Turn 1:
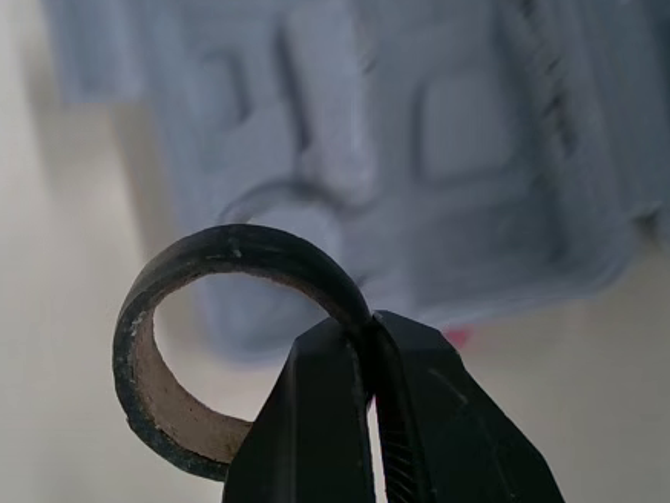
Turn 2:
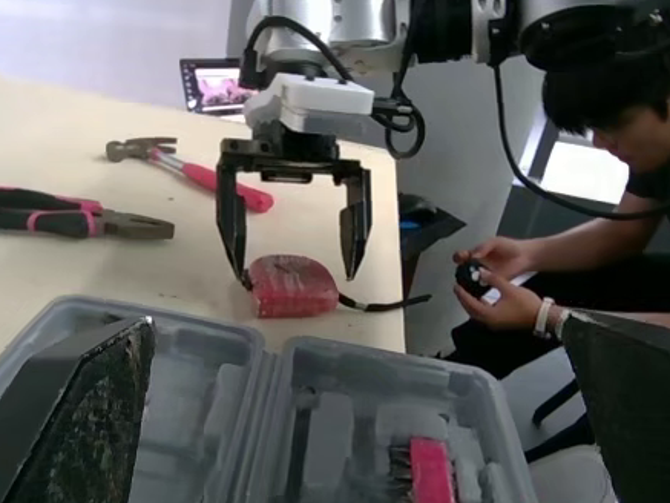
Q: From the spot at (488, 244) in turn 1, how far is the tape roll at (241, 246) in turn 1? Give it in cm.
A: The distance is about 9.5cm.
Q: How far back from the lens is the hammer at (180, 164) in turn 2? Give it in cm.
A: Maybe 53.9cm.
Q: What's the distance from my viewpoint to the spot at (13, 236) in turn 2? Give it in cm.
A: The spot at (13, 236) in turn 2 sits about 38.2cm away.
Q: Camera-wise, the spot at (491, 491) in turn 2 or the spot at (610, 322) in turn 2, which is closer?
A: The spot at (610, 322) in turn 2 sits closer.
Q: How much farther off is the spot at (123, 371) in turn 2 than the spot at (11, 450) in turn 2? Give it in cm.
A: The spot at (123, 371) in turn 2 is 2.6cm farther back.
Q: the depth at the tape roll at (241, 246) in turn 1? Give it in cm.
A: Roughly 8.1cm.
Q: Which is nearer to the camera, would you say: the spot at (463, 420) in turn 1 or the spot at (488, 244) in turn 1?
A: The spot at (463, 420) in turn 1 sits closer.
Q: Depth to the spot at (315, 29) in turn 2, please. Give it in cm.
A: 35.9cm.
